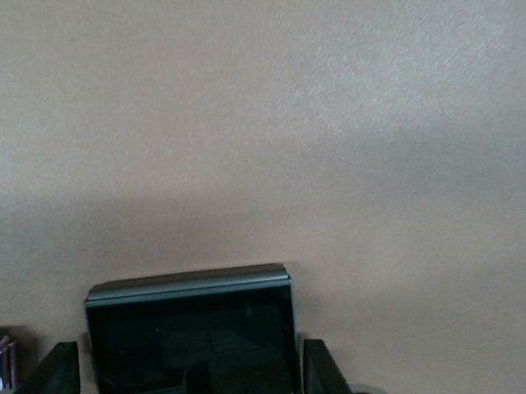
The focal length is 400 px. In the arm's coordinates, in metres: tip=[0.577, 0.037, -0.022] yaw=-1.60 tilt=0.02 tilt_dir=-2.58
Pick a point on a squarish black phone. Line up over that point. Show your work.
Squarish black phone: pixel (190, 344)
Where the gripper would land: (192, 349)
Error right in the image ≈ 0.002 m
Error up in the image ≈ 0.014 m
Image right, in the arm's axes = (cos(yaw), sin(yaw)) = (cos(-1.60), sin(-1.60)) = (-0.029, -1.000)
Image up, in the arm's axes = (-sin(yaw), cos(yaw)) = (1.000, -0.029)
Move = error right × image right + error up × image up = 0.002 × (-0.029, -1.000) + 0.014 × (1.000, -0.029) = (0.014, -0.002) m
Target = tip + move = (0.577, 0.037) + (0.014, -0.002) = (0.591, 0.035) m
Distance to move = √(0.014² + (-0.002)²) = 0.014 m
Lined up to begin with (within 0.02 m)? 0.014 < 0.02, so yes
